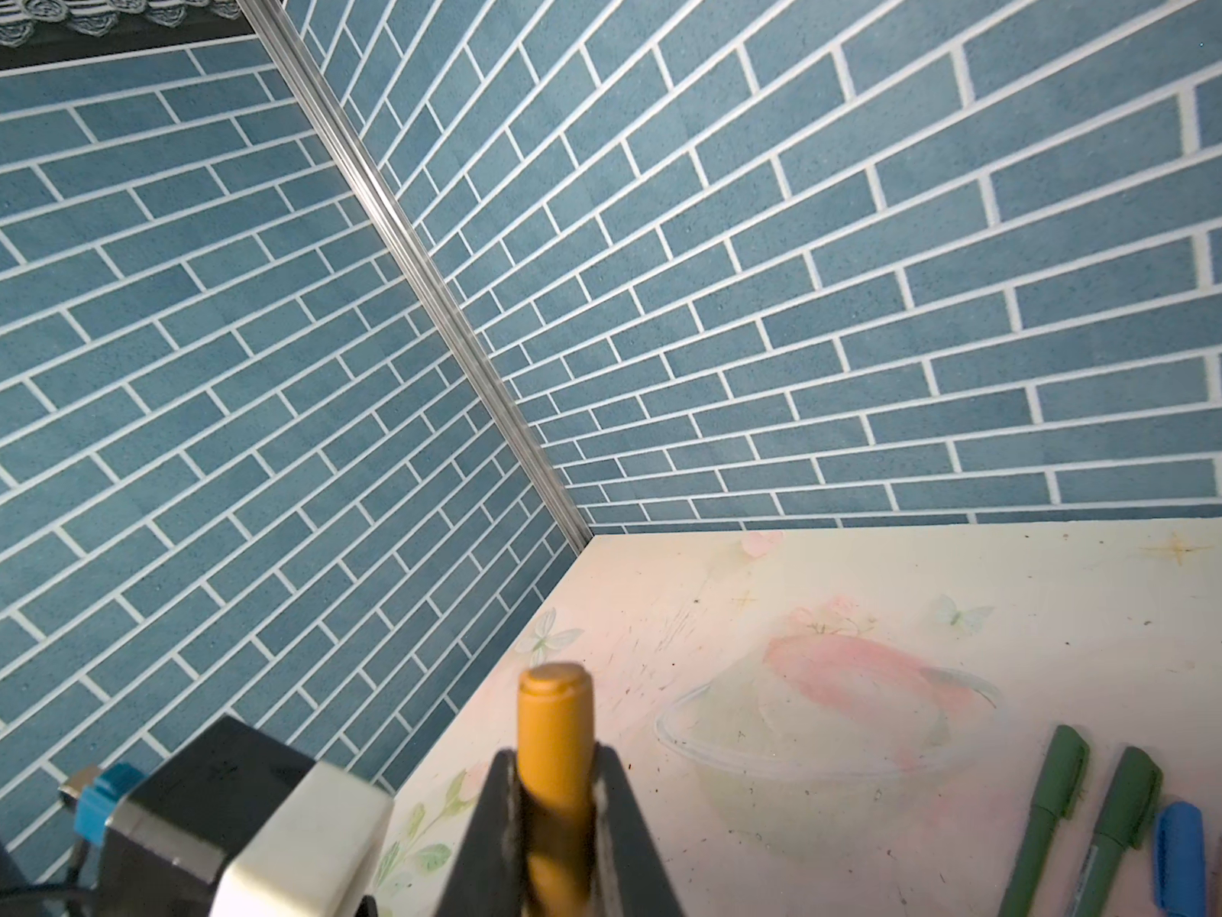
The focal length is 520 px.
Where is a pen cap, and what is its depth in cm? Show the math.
Pixel: (1125, 816)
Endpoints: (1117, 841), (1147, 756)
Apparent size = sqrt((1147 - 1117)**2 + (841 - 756)**2) = 90 px
Real size ~ 5.3 cm
Depth = focal length * real size / apparent size = 520 * 5.3 / 90 = 30.6 cm
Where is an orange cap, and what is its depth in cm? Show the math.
Pixel: (554, 698)
Endpoints: (523, 789), (591, 789)
Apparent size = 591 - 523 = 68 px
Real size ~ 1.1 cm
Depth = focal length * real size / apparent size = 520 * 1.1 / 68 = 8.4 cm
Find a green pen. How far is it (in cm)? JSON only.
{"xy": [1053, 800], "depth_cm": 30.9}
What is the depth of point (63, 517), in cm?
51.2
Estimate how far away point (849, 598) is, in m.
0.512
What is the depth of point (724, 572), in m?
0.643
